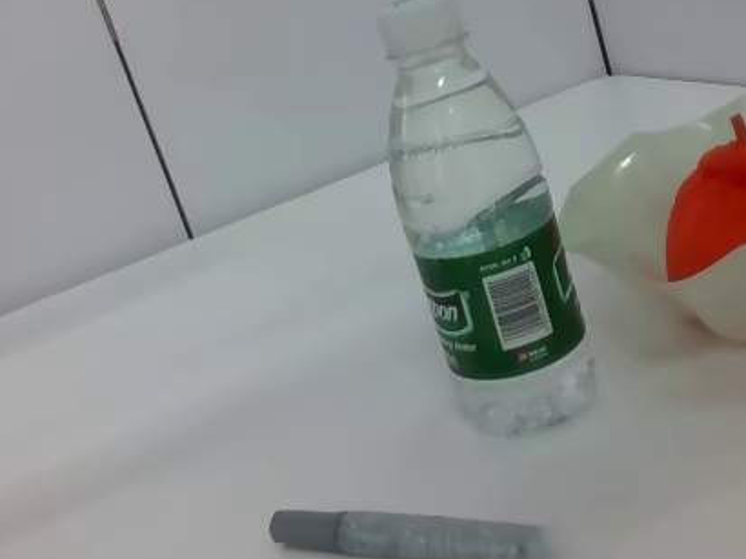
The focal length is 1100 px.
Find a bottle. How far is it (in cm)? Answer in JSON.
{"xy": [475, 210], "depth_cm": 41.6}
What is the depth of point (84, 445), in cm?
56.3
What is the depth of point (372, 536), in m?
0.387
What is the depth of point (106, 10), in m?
0.860
